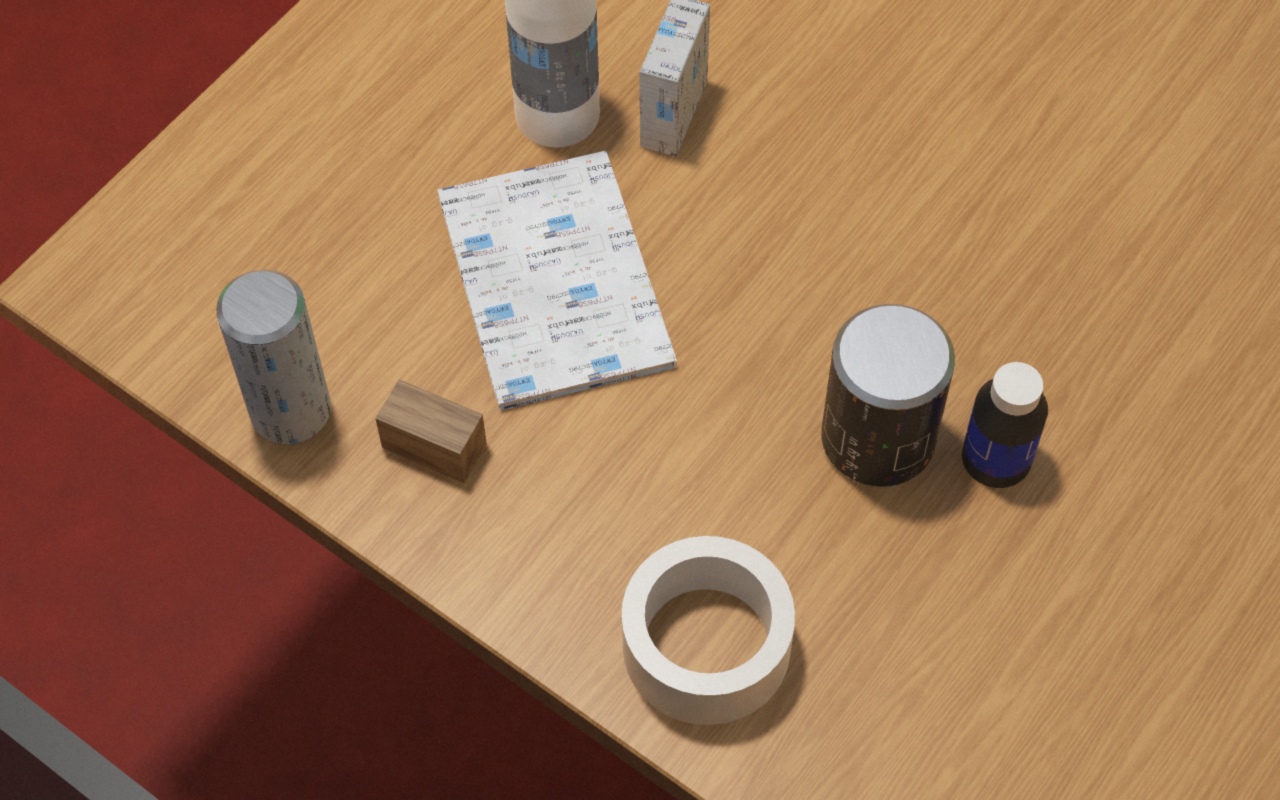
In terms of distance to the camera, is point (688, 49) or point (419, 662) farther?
point (419, 662)

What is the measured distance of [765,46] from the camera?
158.4cm

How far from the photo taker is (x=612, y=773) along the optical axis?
2045 mm

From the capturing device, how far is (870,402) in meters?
1.318

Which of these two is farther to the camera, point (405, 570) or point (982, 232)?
point (982, 232)

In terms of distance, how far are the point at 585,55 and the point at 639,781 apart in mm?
818

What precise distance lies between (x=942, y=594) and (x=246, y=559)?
0.969m

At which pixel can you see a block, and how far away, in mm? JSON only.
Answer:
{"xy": [431, 430], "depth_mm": 1386}

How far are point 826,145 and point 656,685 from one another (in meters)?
0.437

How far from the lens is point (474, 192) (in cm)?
151.1

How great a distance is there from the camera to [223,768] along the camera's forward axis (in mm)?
2049

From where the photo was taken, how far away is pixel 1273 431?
1.428 meters

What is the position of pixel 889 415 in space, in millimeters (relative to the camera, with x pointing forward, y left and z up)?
(1323, -150, -9)

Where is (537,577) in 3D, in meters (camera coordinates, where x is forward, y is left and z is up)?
(1.379, 0.064, -0.111)

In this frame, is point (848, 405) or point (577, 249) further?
point (577, 249)

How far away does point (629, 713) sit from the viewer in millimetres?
1335

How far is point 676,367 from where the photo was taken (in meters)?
1.453

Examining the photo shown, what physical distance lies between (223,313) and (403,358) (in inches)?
6.67
